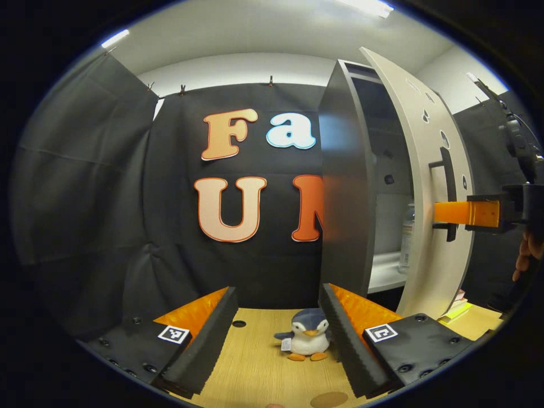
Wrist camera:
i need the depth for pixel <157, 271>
Its depth is about 0.689 m.
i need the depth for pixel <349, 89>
Its depth is about 0.305 m.
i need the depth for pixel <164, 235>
Its depth is about 0.718 m.
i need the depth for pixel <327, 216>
Its depth is about 0.574 m.
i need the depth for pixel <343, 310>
Its depth is about 0.094 m.
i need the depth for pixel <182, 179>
Its depth is about 0.772 m.
